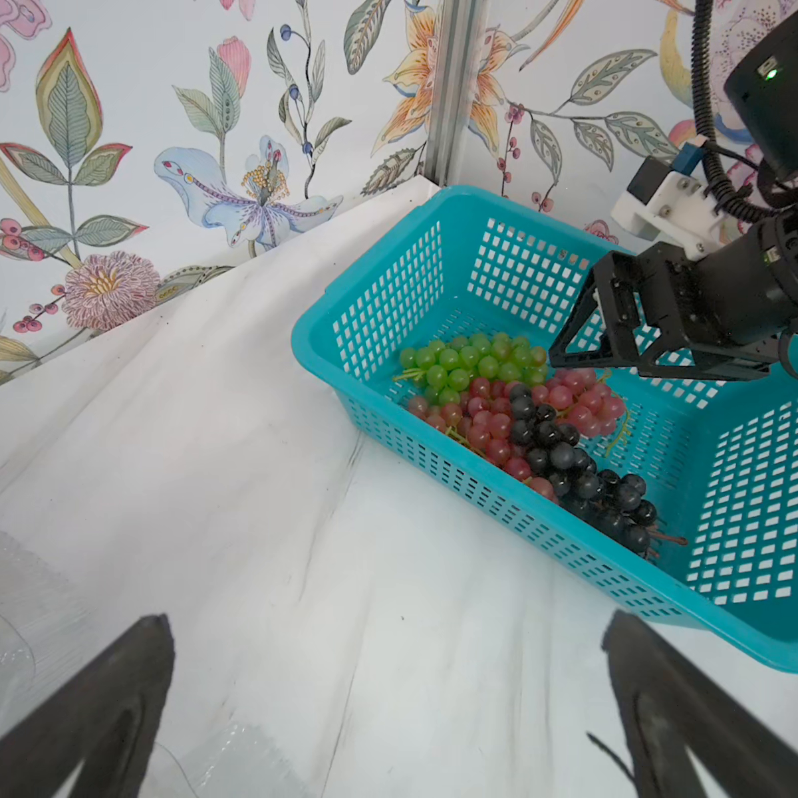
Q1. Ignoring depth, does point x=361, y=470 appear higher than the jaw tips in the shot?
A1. Yes.

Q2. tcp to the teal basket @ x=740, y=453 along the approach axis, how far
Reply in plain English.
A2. 22.5 centimetres forward.

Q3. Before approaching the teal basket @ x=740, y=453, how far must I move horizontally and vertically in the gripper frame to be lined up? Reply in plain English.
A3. Go 27.0 centimetres right and 11.0 centimetres down.

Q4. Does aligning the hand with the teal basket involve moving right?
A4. yes

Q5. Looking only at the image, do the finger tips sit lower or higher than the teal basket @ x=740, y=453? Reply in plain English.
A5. The finger tips are lower in the image.

